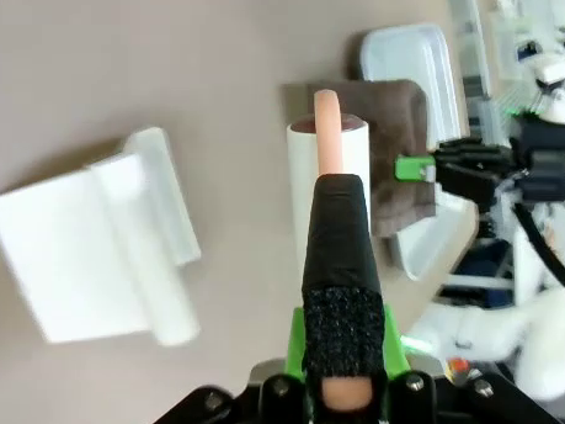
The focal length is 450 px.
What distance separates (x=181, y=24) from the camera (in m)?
0.33

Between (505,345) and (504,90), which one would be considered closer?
(505,345)

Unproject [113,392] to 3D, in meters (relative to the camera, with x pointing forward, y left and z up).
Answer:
(0.304, 0.129, -0.137)

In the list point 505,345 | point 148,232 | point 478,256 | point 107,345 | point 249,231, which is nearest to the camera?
point 148,232

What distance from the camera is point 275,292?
0.44 meters

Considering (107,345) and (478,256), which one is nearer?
(107,345)

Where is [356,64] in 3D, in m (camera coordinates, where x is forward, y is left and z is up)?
(0.533, -0.092, 0.184)

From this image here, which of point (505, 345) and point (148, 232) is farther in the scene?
point (505, 345)

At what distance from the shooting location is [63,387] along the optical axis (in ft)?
0.90

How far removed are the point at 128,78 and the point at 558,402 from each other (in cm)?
379.1

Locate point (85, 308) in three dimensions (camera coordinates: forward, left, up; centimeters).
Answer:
(25.2, 12.1, -6.0)

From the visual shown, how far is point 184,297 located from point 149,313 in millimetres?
21

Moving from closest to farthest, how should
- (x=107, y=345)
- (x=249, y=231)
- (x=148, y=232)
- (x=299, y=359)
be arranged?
(x=299, y=359) → (x=148, y=232) → (x=107, y=345) → (x=249, y=231)

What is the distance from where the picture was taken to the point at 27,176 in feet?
0.83

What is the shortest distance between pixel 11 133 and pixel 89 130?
5.7 centimetres

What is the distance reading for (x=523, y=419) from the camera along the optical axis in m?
0.08

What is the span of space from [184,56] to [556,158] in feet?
1.12

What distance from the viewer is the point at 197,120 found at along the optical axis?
356 mm

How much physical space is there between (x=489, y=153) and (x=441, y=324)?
0.60 metres

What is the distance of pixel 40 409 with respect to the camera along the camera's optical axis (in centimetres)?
25.8

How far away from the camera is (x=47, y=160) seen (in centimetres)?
26.3

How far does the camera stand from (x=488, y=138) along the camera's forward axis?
168.5 centimetres

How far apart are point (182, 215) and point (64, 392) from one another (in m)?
0.16
